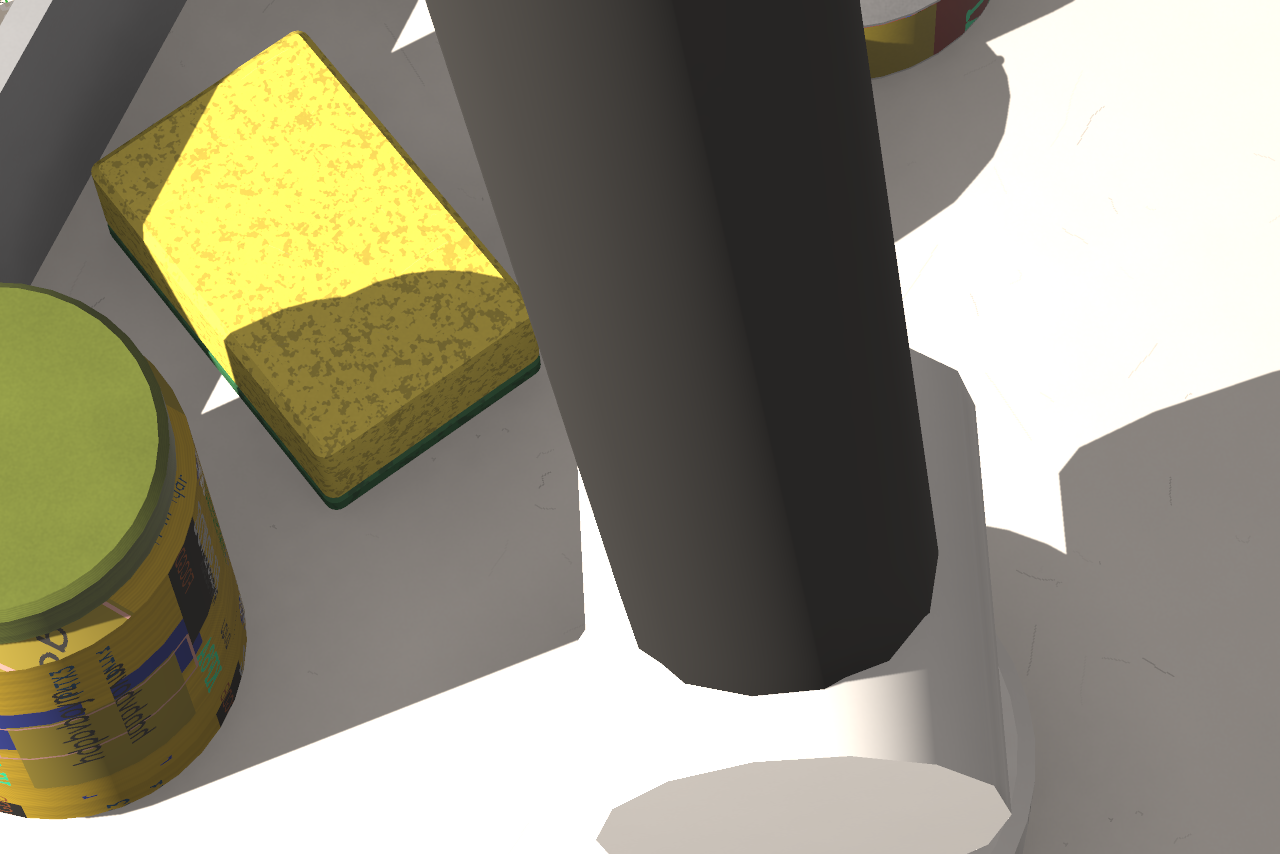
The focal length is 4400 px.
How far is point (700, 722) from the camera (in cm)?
82.3
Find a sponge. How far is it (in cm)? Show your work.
Pixel: (318, 268)
Endpoints: (187, 101), (451, 432)
Size in pixels = √((451 - 187)² + (432 - 101)²) = 423 px
Actual size ≈ 9.7 cm
Depth = focal length × actual size / size in pixels = 4400 × 9.7 / 423 = 100.9 cm
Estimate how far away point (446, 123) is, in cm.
104.0
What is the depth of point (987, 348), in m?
1.01
